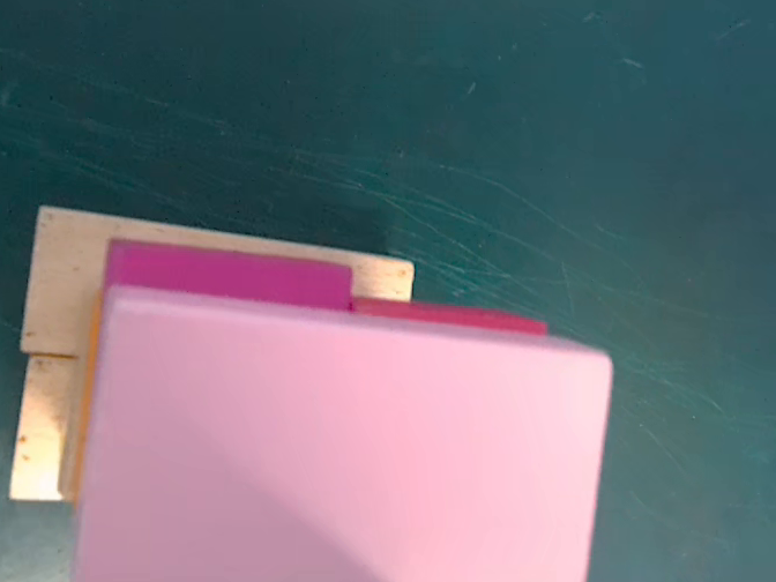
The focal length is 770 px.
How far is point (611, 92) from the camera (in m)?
0.20
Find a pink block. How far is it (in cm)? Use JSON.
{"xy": [320, 459], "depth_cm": 8.3}
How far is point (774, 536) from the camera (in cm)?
22.9
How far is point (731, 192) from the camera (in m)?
0.22
